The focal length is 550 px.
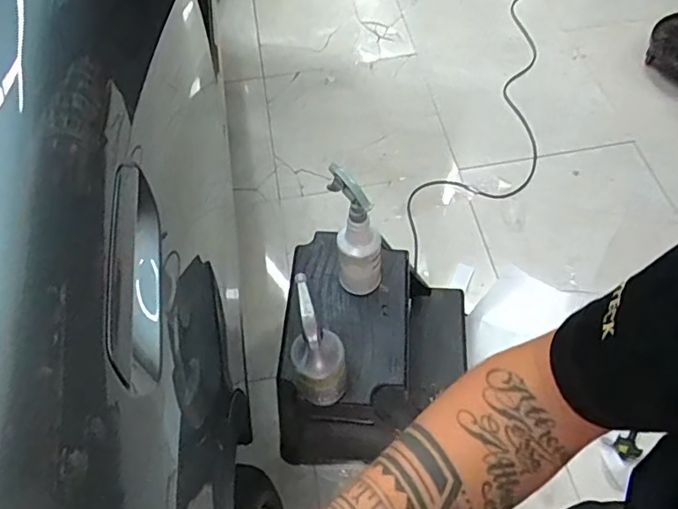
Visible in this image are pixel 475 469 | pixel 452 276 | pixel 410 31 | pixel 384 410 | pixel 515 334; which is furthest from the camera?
pixel 410 31

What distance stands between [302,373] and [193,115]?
3.366 ft

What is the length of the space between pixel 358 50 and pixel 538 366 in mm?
2426

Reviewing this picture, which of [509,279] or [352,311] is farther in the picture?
[509,279]

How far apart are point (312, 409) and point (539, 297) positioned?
0.865 m

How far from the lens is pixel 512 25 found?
2.322m

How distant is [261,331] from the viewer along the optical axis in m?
1.582

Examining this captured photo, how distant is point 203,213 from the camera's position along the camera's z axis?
1.664m

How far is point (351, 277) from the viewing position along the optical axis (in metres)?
1.113

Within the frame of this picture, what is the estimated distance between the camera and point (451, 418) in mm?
322

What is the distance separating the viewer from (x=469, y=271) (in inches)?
69.85

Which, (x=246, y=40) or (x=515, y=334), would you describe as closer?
(x=515, y=334)

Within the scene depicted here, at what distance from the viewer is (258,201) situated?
1907 millimetres

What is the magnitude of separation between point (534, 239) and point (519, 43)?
3.050 feet

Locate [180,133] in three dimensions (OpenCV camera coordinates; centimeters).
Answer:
(-48.9, -37.4, 168.5)

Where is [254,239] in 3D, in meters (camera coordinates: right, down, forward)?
(-0.281, -0.052, 1.824)

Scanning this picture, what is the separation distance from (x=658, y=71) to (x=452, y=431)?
2.335 m

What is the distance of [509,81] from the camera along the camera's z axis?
7.067 feet

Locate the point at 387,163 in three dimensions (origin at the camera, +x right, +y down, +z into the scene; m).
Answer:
(0.179, -0.334, 2.000)

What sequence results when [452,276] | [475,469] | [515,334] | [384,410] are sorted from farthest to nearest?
[452,276], [515,334], [384,410], [475,469]

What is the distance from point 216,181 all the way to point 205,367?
89.7 cm

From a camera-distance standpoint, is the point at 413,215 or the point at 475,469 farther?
the point at 413,215

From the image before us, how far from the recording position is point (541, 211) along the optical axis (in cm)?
184.6
